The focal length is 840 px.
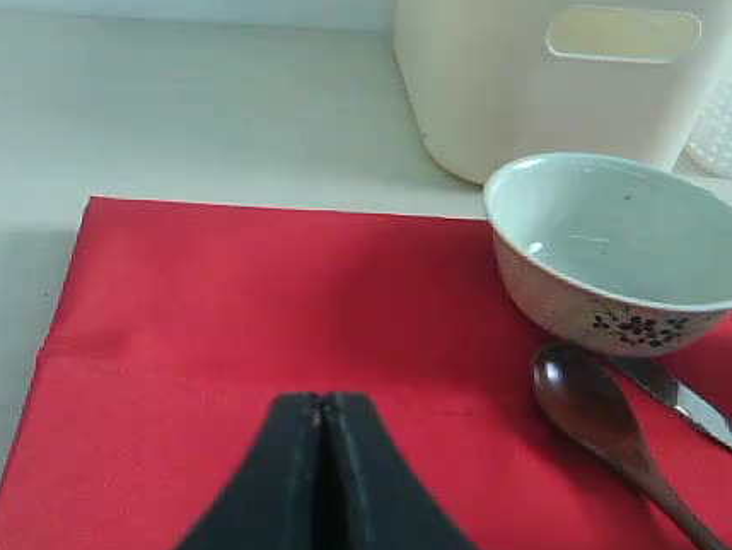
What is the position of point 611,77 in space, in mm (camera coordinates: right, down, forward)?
(128, -103, 444)

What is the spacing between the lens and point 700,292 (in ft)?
1.26

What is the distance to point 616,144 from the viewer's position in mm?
478

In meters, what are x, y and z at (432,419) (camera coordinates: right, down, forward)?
(0.026, 0.057, 0.339)

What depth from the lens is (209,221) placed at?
0.42m

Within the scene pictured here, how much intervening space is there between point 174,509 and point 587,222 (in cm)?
25.0

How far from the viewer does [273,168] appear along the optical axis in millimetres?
503

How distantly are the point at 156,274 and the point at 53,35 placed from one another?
1.034 ft

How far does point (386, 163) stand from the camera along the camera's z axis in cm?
52.2

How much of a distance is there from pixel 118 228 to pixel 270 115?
6.88 inches

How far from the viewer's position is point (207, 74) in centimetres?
59.0

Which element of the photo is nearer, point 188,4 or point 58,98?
point 58,98

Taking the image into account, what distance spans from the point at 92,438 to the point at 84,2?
0.44 metres

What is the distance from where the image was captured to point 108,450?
12.08 inches

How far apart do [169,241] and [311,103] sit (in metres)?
0.20

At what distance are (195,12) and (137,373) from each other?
0.40 meters

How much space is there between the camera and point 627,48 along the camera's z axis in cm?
57.4

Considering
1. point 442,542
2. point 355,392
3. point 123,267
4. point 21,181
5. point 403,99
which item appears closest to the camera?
point 442,542

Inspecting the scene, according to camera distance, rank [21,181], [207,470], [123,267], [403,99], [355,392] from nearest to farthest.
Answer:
[207,470] → [355,392] → [123,267] → [21,181] → [403,99]

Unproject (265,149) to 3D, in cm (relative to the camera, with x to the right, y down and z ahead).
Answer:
(-6.3, -7.8, 51.8)

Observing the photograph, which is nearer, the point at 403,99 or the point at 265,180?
the point at 265,180

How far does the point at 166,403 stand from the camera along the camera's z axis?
32.7cm
